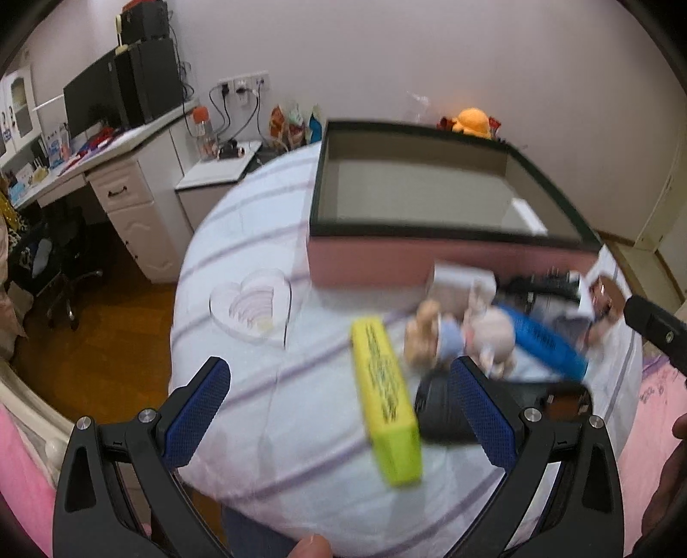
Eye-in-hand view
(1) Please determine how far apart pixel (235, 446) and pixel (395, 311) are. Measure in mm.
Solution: 140 mm.
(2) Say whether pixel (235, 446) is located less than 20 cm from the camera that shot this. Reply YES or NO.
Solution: YES.
